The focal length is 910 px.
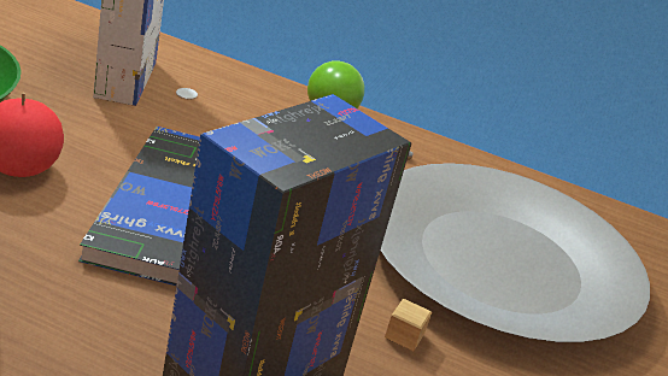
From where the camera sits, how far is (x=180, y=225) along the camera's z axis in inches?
26.65

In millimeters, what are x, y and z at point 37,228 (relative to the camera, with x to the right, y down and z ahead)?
(-216, 29, 664)

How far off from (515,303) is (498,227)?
4.07 inches

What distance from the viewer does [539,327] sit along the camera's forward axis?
0.670 metres

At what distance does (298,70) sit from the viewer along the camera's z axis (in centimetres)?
273.4

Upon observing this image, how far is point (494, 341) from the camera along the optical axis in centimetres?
66.6

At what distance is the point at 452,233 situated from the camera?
76.9 centimetres

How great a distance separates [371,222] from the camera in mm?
517

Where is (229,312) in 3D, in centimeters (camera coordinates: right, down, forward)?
(-5.6, 6.7, 48.9)

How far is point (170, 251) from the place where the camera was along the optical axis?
0.649 metres

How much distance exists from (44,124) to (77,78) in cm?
18.6

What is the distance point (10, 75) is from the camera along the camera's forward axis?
78.8cm

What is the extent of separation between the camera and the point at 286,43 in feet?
9.448

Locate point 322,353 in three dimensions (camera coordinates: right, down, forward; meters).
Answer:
(-0.007, 0.101, 0.557)
